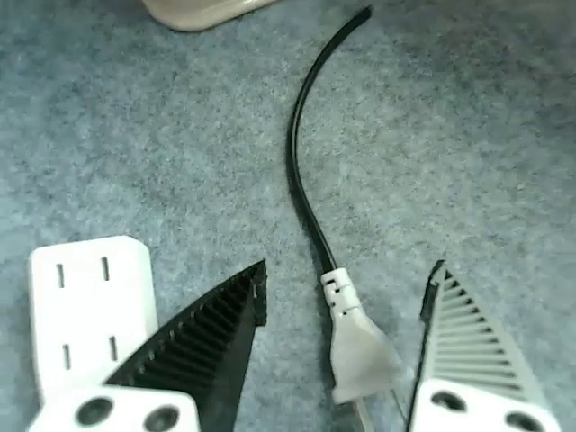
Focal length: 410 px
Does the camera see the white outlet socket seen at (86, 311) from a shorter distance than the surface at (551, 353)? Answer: yes
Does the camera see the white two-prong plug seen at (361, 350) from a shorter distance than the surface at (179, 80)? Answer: yes
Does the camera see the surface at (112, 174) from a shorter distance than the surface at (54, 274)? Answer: no
